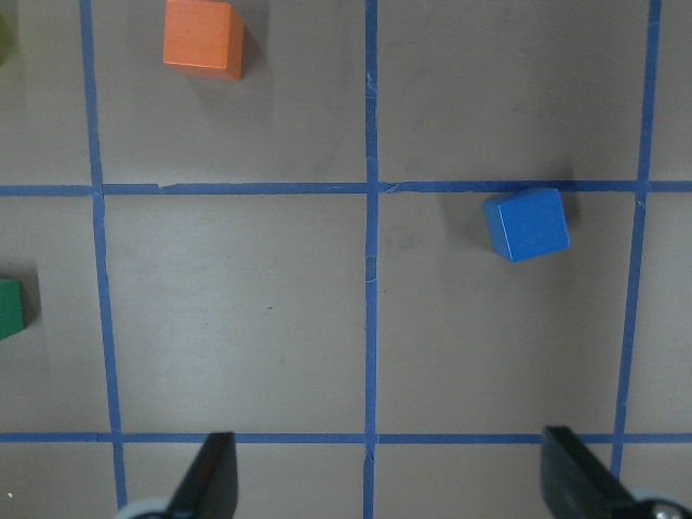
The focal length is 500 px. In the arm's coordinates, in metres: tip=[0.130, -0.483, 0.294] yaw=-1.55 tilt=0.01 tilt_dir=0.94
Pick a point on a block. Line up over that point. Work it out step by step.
Block: pixel (202, 31)
Going straight down, the gripper lands at: (366, 291)
Gap right in the picture ≈ -0.122 m
Gap up in the picture ≈ 0.212 m
Picture right, in the arm's axes = (cos(yaw), sin(yaw)) = (cos(-1.55), sin(-1.55)) = (0.021, -1.000)
Picture up, in the arm's axes = (-sin(yaw), cos(yaw)) = (1.000, 0.021)
Move = gap right · picture right + gap up · picture up = -0.122 · (0.021, -1.000) + 0.212 · (1.000, 0.021) = (0.209, 0.126) m
Goal = tip + move = (0.130, -0.483) + (0.209, 0.126) = (0.339, -0.357) m
Distance to move = √(0.209² + 0.126²) = 0.244 m
Lined up to begin with (within 0.02 m)? 0.244 ≥ 0.02, so no
